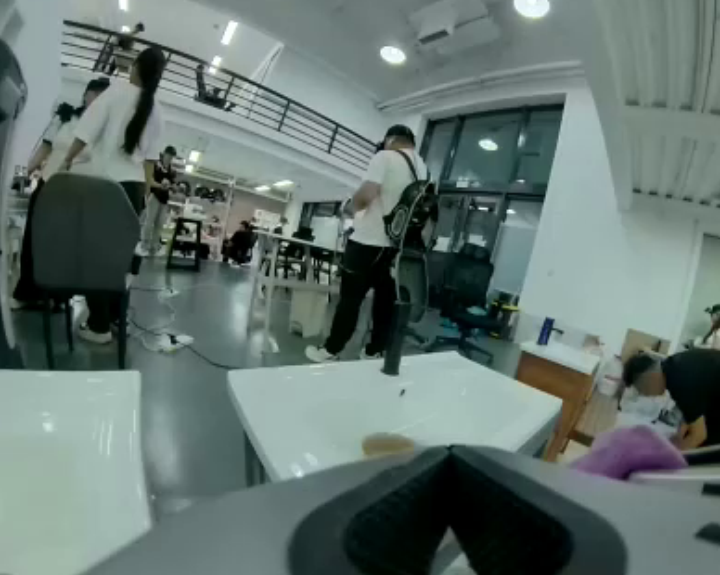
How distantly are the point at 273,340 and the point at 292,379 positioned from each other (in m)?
1.494

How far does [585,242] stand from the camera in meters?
2.842

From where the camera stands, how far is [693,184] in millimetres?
1521

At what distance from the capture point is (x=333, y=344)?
1734 millimetres

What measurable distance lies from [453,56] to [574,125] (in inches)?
104.58

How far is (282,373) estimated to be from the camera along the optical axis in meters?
0.515

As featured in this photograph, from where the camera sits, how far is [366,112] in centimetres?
568.5

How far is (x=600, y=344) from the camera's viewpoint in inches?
100.27

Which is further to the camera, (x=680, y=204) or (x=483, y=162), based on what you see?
(x=483, y=162)

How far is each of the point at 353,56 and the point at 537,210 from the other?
4.412 meters

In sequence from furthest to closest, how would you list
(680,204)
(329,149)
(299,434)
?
(329,149) → (680,204) → (299,434)

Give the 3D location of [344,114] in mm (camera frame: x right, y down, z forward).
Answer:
(-476, -3552, 5462)

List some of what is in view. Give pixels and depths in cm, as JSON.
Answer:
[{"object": "bowl", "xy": [390, 446], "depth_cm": 36.7}, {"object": "purple cloth", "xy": [652, 449], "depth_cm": 9.8}]

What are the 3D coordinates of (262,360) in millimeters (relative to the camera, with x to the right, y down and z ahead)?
(-559, 401, 1582)

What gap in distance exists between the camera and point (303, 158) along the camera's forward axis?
16.938 ft

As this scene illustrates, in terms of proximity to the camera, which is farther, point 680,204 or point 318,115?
point 318,115

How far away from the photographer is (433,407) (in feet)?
1.682

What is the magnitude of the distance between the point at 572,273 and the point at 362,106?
17.457 ft
